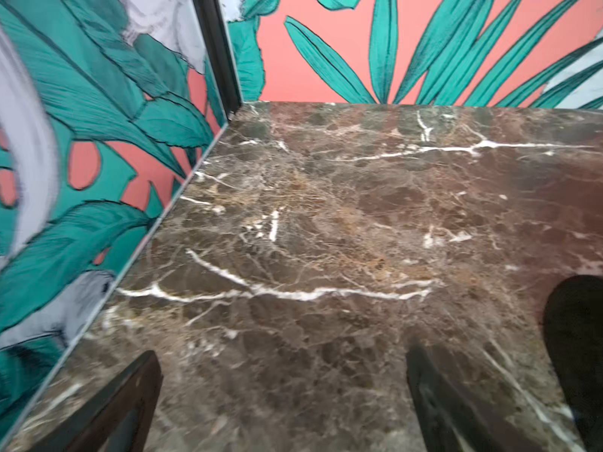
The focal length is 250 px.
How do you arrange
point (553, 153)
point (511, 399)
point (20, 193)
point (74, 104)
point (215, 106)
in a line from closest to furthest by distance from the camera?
point (511, 399), point (20, 193), point (74, 104), point (553, 153), point (215, 106)

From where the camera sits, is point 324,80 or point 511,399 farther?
point 324,80

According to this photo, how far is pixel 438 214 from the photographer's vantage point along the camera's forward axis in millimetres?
263

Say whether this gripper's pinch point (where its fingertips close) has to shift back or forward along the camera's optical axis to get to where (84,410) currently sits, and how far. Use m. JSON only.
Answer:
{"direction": "back", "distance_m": 0.033}

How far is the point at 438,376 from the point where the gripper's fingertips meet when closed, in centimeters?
5.1

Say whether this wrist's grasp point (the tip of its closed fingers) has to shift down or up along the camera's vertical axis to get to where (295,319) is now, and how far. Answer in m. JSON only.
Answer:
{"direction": "down", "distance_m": 0.023}

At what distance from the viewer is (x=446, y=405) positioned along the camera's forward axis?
0.078m

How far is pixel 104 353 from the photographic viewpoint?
19.7cm

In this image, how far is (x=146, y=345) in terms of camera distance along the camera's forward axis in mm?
199

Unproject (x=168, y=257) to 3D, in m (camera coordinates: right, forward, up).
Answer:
(-0.137, 0.251, -0.030)

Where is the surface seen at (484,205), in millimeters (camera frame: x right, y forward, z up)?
(179, 266, 20)

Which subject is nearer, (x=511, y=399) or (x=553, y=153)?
(x=511, y=399)

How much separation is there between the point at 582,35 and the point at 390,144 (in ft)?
0.851

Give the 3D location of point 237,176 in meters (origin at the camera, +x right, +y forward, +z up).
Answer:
(-0.083, 0.321, 0.060)

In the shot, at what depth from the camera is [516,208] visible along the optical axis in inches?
10.27

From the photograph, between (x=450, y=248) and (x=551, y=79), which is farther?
(x=551, y=79)

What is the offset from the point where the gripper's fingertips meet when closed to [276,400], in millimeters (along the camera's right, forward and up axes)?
(-10, 78, -64)

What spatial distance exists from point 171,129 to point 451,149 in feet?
1.229

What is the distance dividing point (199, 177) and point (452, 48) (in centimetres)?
38.9

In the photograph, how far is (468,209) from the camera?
264 millimetres

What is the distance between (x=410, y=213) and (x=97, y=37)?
36.4 centimetres

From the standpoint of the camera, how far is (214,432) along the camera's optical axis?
0.542ft

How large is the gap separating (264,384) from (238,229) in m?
0.140

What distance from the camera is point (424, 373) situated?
0.292 ft

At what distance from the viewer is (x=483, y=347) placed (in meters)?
0.190

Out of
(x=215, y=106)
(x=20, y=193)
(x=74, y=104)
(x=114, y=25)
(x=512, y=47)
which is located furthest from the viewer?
(x=215, y=106)

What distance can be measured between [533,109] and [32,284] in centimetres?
59.7
